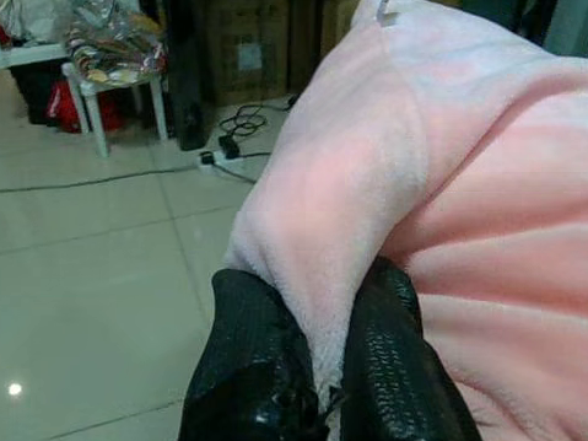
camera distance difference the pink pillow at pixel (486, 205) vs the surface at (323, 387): 31 mm
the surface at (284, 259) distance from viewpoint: 75 mm
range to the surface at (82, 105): 1588 mm
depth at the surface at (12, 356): 941 mm
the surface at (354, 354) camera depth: 65 mm
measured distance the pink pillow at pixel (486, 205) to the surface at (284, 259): 46 mm
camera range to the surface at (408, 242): 101 mm
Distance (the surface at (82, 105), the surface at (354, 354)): 1720 mm
